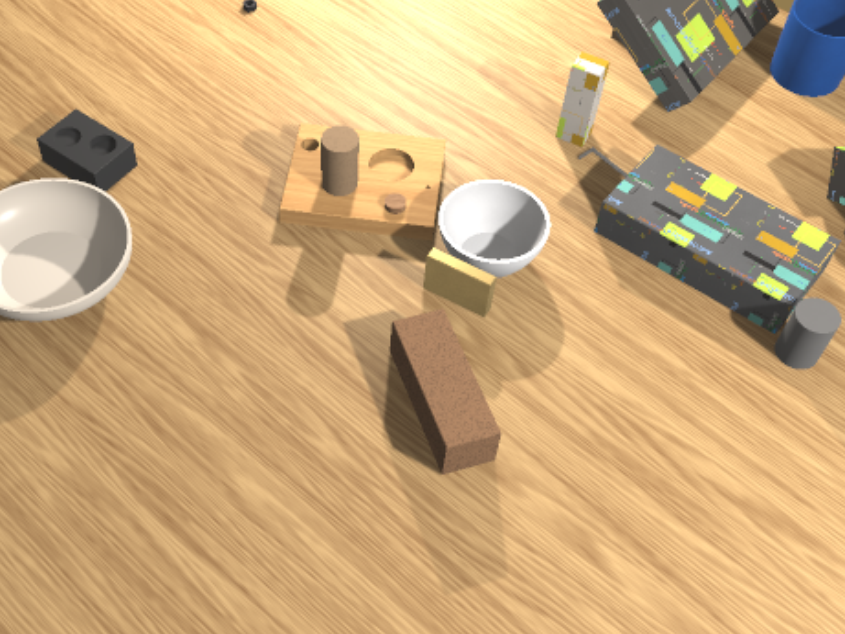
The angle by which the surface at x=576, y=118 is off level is 90 deg.
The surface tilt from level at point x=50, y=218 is 32 deg.
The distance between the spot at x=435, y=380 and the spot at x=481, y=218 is 7.8 in.
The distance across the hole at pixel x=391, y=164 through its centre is 1.6 in.
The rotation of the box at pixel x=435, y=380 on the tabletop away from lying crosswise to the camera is 70 deg.
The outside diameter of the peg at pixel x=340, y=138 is 1.3 in.
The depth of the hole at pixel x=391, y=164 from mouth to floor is 0.3 in.
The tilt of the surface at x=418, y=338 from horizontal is 0 deg.
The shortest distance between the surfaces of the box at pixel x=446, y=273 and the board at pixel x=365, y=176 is 1.7 in.
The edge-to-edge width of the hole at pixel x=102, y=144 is 1.0 in.
